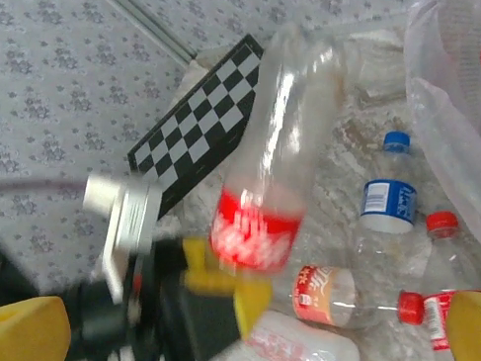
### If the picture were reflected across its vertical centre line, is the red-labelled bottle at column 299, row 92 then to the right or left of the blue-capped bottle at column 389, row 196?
right

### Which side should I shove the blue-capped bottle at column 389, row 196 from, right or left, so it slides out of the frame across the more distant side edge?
right

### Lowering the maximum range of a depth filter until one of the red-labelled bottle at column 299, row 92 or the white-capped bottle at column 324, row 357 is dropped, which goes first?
the white-capped bottle

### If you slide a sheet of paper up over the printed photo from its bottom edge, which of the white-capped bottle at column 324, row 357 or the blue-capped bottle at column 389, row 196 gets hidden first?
the white-capped bottle

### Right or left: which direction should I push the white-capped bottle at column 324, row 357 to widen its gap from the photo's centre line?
right

